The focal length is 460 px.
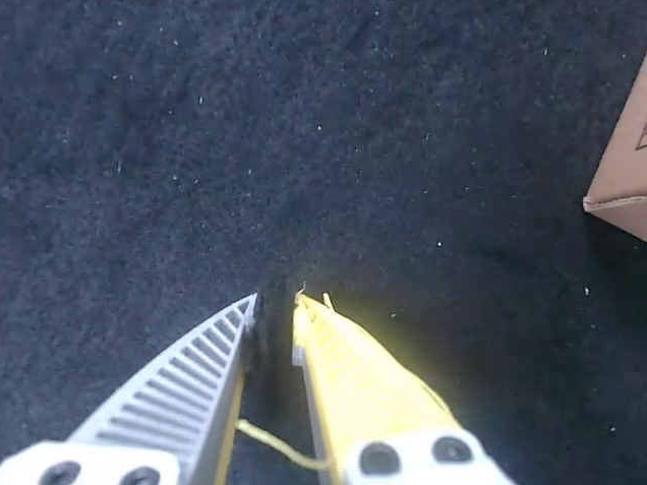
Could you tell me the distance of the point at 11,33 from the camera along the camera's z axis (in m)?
0.135

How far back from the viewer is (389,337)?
5.43 inches

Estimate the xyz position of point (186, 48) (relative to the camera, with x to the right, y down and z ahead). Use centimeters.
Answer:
(-4.1, -5.9, 13.8)

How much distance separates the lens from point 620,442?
0.141 meters

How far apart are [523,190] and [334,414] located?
9.4 centimetres

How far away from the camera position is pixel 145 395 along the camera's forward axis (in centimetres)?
8.9

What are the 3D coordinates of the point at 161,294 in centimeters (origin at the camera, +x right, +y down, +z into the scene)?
(-4.7, 1.5, 13.4)

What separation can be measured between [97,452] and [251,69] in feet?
0.359

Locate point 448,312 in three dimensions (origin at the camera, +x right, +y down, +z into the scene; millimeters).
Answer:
(37, 21, 139)

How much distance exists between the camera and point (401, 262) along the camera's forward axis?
5.47 inches

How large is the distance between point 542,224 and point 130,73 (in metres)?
0.132

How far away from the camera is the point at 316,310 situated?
0.119 meters

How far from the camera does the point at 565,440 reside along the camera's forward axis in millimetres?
140

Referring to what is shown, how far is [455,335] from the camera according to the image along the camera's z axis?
13.9 centimetres

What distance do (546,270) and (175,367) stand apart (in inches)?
4.30

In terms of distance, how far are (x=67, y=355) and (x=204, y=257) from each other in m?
0.047

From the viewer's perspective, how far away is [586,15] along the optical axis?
5.79 inches

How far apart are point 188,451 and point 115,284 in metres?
0.071
